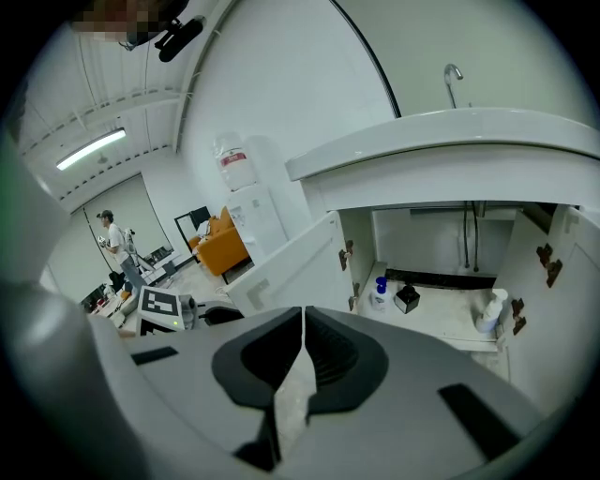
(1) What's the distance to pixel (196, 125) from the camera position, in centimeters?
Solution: 147.7
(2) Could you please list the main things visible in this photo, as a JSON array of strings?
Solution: ["gripper", "sink counter", "faucet", "open cabinet", "bottles", "small black object", "water dispenser", "orange furniture", "person", "ceiling light"]
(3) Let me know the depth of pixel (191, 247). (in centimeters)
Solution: 247.8
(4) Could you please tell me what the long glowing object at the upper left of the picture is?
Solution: It is a ceiling light.
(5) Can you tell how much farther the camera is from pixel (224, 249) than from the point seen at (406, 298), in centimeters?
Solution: 105.5
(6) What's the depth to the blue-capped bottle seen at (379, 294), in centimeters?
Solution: 44.1
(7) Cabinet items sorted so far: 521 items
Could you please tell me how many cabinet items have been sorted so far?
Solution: So far, 521 items have been sorted.
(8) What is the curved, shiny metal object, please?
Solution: A faucet
